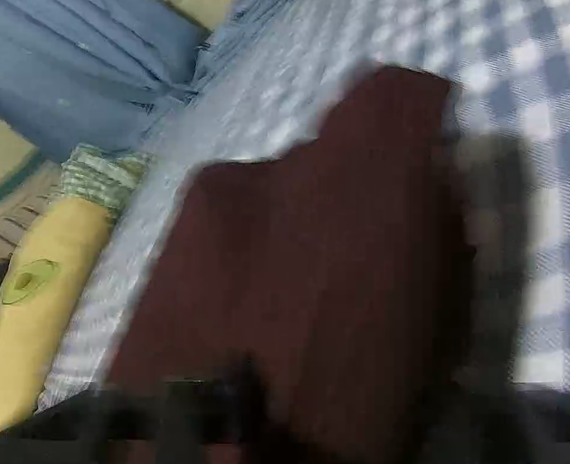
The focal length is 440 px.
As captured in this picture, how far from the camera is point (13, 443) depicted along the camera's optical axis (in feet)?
0.214

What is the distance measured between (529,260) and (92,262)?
913 millimetres

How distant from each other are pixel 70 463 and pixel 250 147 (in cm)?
40.7

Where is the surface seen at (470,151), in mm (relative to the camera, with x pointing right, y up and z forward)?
(82, 37, 185)

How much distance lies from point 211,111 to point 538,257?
71.7 cm

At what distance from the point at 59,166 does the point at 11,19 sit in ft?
2.278

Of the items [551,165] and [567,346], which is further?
[551,165]

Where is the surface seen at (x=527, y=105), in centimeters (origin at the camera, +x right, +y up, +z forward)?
(10.5, 5.7, 16.9)

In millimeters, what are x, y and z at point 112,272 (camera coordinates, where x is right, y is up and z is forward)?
(-291, -65, 709)

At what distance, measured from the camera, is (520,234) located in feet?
0.461

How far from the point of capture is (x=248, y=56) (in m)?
0.839

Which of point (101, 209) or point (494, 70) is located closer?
point (494, 70)

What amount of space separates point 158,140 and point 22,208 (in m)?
0.775

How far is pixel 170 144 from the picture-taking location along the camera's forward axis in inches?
37.37

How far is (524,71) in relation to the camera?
7.15 inches

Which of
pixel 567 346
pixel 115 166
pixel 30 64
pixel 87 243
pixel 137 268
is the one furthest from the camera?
pixel 30 64

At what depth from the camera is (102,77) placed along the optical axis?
1313mm

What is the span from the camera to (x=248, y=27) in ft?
3.225

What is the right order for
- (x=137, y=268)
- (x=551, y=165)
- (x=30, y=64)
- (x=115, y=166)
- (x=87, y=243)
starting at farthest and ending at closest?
1. (x=30, y=64)
2. (x=115, y=166)
3. (x=87, y=243)
4. (x=137, y=268)
5. (x=551, y=165)

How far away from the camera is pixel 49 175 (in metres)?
1.639

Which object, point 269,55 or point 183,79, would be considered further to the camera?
point 183,79

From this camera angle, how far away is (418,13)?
1.040 feet

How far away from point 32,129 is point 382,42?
5.571 ft
